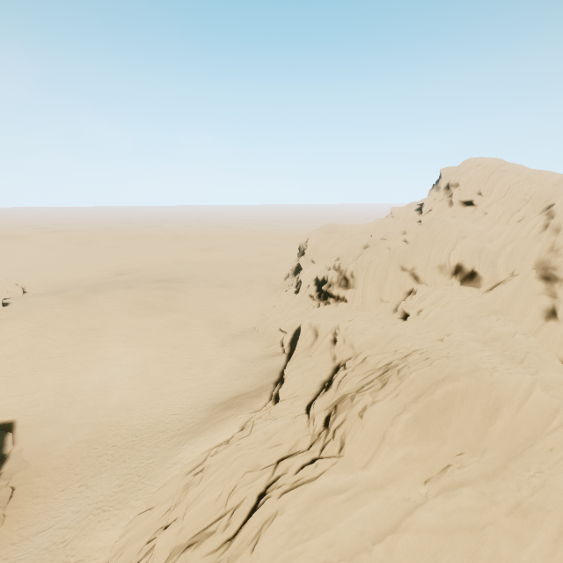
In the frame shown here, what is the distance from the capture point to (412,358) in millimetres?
15984

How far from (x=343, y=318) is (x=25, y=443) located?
2974 centimetres

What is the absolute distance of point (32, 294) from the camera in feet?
173

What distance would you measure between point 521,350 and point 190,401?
97.2 ft

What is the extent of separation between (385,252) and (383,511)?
81.0ft

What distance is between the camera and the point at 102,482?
849 inches

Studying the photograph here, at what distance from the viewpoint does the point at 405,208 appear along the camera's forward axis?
43.8m

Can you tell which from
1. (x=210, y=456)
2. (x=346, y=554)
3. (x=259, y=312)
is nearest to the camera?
(x=346, y=554)

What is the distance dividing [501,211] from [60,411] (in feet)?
158

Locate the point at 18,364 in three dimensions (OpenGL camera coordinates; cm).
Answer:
(-2752, -871, -2950)

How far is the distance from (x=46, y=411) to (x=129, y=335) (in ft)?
39.9

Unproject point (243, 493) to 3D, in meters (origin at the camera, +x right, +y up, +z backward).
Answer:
(-1.96, -10.85, -14.44)

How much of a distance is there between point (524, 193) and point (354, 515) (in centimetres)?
3568

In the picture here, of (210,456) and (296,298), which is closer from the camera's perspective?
(210,456)

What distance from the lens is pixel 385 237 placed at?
3338 centimetres

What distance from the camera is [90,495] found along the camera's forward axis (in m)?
20.7

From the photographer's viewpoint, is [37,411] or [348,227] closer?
[37,411]

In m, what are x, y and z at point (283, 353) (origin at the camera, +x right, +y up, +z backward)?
(0.30, -9.87, -38.75)

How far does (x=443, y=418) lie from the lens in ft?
45.2

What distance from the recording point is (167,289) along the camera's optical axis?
179 feet

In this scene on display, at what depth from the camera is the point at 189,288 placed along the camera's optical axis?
58219 millimetres

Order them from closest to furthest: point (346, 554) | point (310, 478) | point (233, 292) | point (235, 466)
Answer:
point (346, 554)
point (310, 478)
point (235, 466)
point (233, 292)

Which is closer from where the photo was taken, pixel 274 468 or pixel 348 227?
pixel 274 468
